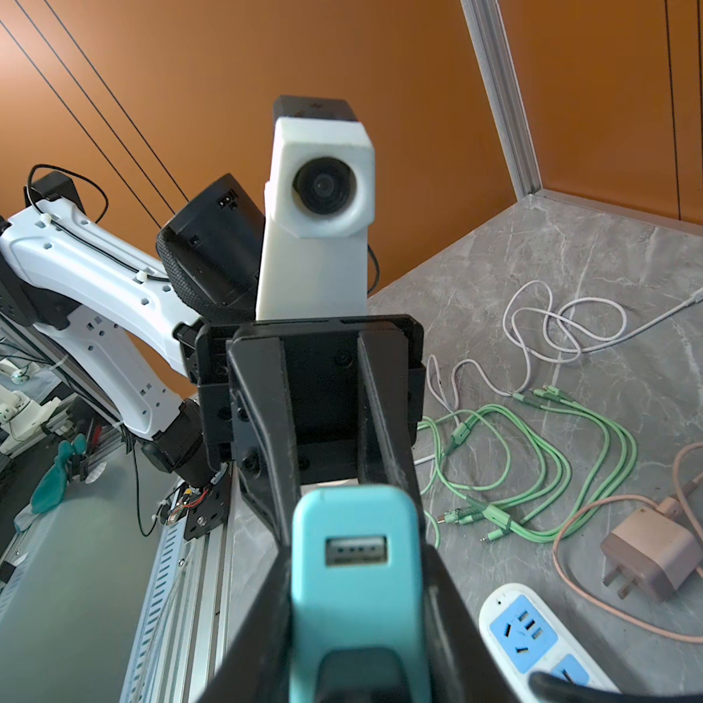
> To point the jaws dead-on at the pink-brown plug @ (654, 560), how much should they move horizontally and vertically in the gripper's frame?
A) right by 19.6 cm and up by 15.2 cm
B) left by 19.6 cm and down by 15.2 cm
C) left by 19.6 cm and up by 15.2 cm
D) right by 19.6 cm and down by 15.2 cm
D
